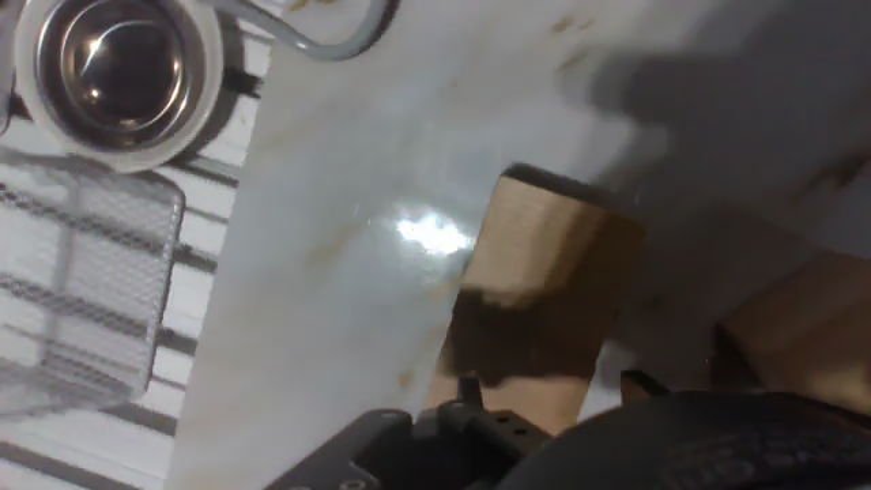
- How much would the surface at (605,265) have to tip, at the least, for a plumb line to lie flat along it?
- 86°
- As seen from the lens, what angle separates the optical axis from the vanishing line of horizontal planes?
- 81°
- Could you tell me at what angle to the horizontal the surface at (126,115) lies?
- 2°
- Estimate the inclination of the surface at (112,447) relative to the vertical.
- 89°
